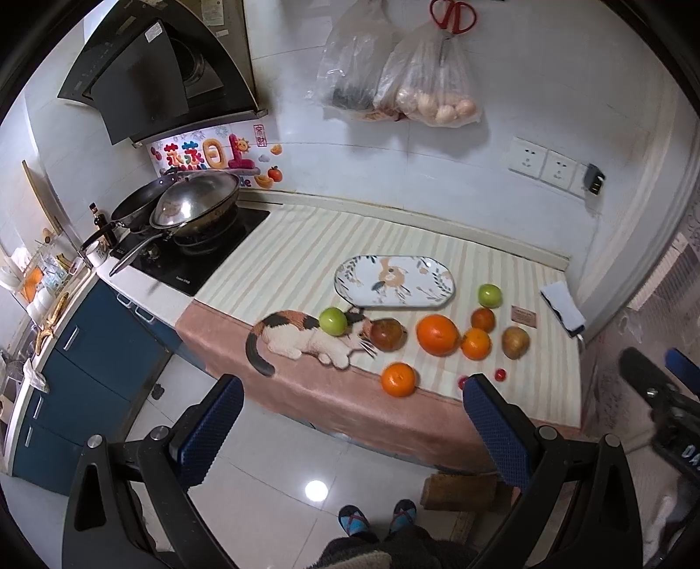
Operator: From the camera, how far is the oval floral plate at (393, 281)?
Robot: 0.629 m
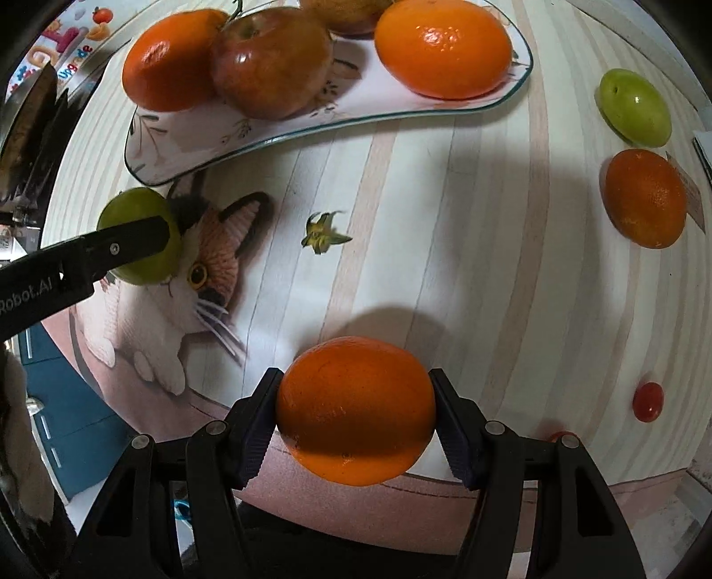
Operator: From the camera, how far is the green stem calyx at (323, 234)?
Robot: 0.140 m
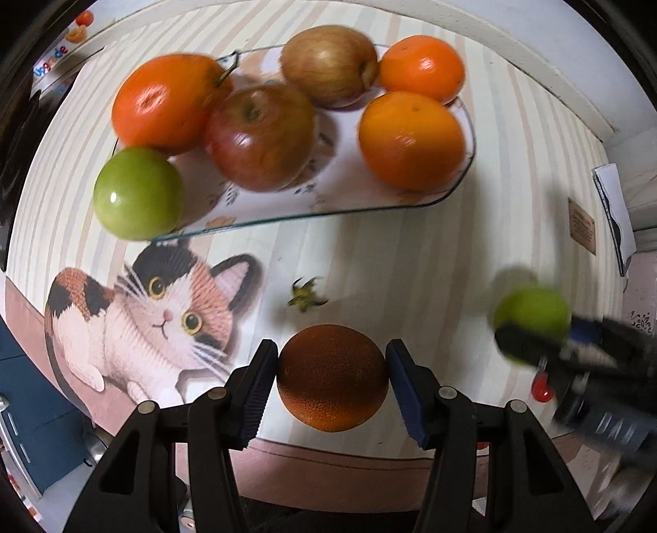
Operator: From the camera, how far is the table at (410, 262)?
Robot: 0.160 m
